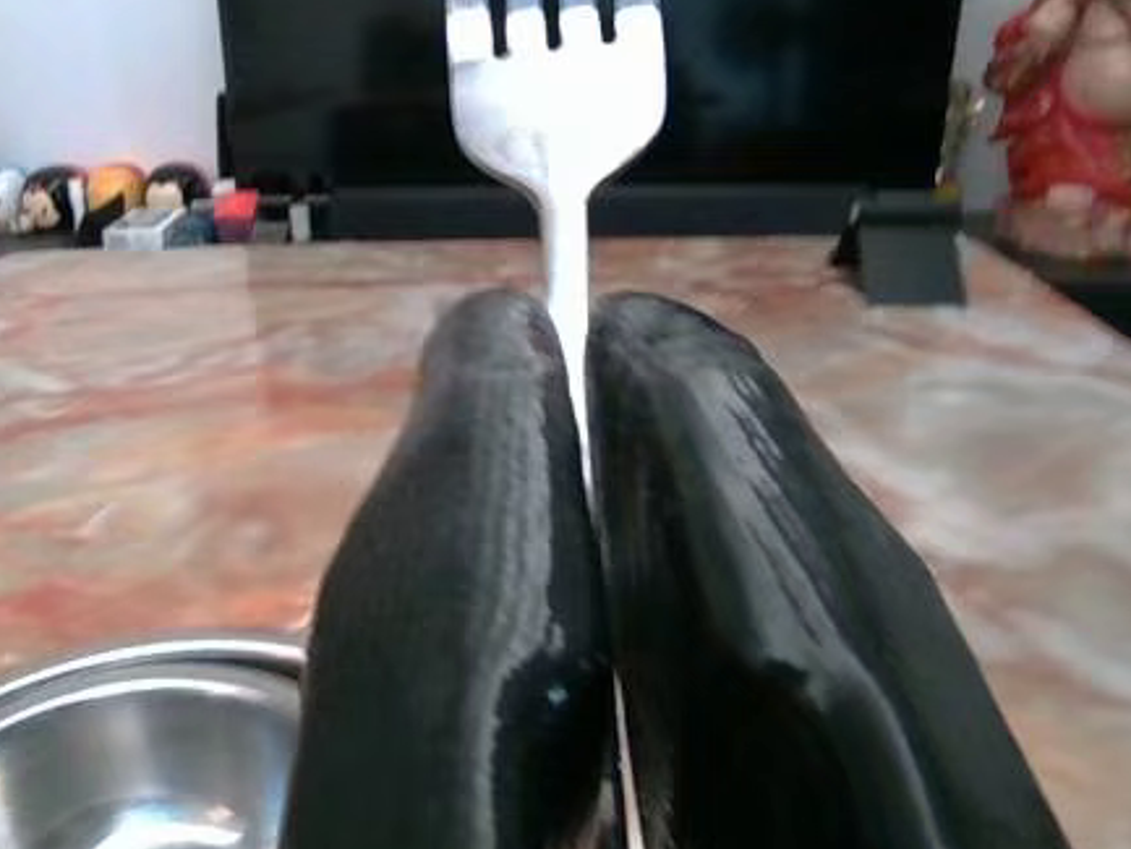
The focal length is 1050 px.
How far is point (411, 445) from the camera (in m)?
0.077
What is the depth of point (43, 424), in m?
0.576
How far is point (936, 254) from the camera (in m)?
0.717
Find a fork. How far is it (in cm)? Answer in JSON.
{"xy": [547, 118], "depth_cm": 11.7}
